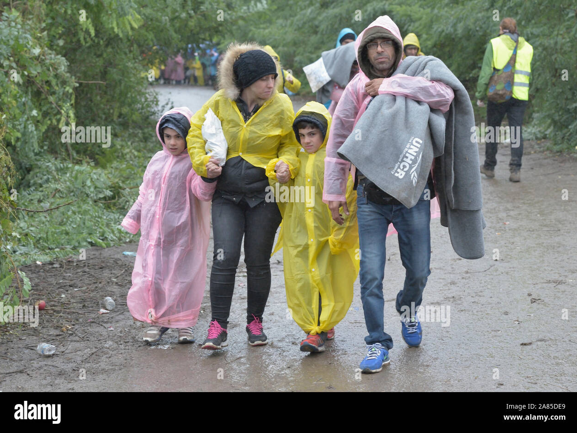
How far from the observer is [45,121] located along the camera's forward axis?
9.28 metres

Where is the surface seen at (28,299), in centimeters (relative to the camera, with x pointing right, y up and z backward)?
(-209, -67, -595)

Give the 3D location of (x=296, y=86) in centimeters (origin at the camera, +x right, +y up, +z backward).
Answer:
(11, 165, -939)

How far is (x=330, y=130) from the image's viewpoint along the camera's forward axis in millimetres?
4625

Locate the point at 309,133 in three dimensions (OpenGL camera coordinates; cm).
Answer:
(14, 55, -487)

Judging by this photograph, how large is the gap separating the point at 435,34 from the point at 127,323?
35.6 ft

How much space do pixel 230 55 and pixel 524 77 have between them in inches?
242

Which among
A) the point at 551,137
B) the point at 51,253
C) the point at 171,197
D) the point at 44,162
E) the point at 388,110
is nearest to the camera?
the point at 388,110

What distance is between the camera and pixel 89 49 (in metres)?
12.0

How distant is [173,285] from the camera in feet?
16.8

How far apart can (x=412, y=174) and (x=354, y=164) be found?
0.33m

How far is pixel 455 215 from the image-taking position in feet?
15.0

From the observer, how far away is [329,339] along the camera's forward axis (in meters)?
5.04

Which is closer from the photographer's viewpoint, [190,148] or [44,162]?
[190,148]

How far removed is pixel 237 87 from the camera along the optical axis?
4.87 meters

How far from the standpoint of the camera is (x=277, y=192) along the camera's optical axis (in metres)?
4.92

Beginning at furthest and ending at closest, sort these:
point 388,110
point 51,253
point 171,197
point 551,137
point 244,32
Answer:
point 244,32, point 551,137, point 51,253, point 171,197, point 388,110

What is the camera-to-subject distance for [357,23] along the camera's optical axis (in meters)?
19.1

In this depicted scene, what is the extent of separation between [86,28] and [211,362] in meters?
7.41

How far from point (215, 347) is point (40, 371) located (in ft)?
3.58

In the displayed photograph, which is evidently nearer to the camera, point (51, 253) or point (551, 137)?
point (51, 253)

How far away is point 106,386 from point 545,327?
290cm

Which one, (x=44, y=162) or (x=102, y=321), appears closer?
(x=102, y=321)
